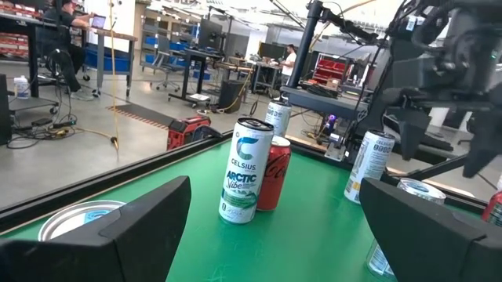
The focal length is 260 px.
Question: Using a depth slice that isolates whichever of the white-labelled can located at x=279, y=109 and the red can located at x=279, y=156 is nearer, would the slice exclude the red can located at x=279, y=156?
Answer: no

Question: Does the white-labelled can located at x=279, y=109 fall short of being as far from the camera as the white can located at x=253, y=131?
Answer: no

